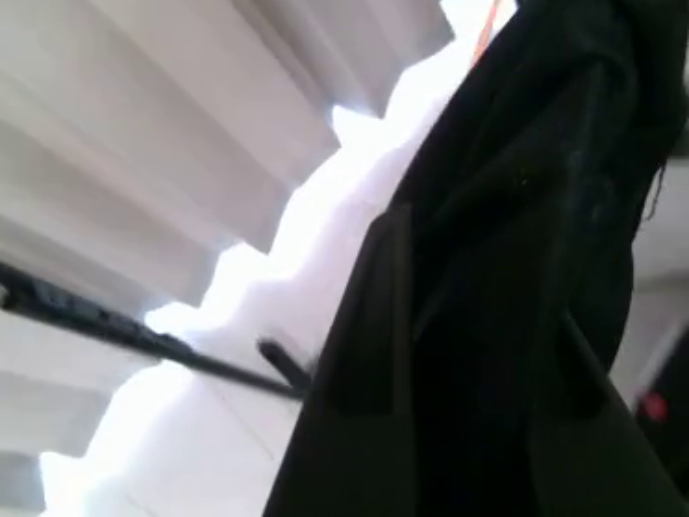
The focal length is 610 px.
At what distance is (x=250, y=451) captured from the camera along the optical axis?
1.194 metres

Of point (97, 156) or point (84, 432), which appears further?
point (84, 432)

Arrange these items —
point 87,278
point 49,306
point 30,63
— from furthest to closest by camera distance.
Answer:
1. point 87,278
2. point 30,63
3. point 49,306

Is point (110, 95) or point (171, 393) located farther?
point (171, 393)

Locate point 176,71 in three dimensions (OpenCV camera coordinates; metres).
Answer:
(-0.271, -0.304, 0.992)

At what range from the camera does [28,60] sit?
849 millimetres

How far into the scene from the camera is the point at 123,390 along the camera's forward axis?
1.316 m

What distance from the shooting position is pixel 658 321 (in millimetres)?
823

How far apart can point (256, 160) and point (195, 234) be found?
0.199m

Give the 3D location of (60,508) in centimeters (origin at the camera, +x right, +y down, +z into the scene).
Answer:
(-57.7, 51.1, 127.0)

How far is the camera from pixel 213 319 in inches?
52.38

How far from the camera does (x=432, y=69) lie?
1372 mm

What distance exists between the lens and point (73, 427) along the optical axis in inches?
51.09

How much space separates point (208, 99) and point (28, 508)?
92.4 cm

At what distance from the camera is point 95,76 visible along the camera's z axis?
915mm

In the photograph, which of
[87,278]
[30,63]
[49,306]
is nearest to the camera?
[49,306]

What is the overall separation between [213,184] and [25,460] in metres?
0.698

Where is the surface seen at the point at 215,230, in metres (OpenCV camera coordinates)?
(-0.260, -0.056, 1.244)

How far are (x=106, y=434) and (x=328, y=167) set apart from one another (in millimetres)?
736

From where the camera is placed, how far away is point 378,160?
1.351 m

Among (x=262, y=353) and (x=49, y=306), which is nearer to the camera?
(x=49, y=306)

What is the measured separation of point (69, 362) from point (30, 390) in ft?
0.271

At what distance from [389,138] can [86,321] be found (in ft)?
2.809
